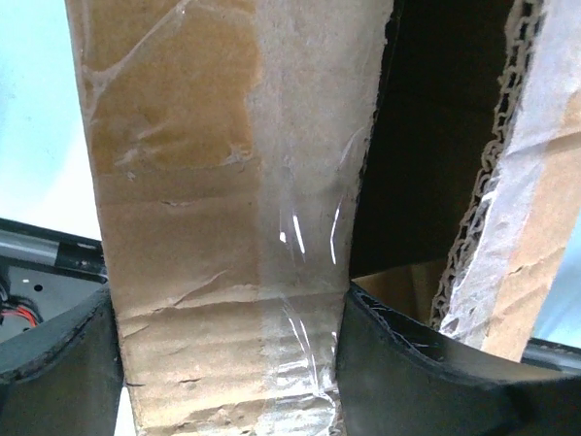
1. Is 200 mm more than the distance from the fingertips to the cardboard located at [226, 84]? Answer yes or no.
Yes.
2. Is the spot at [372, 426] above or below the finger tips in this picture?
Below.
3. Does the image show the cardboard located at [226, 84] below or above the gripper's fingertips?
Above.
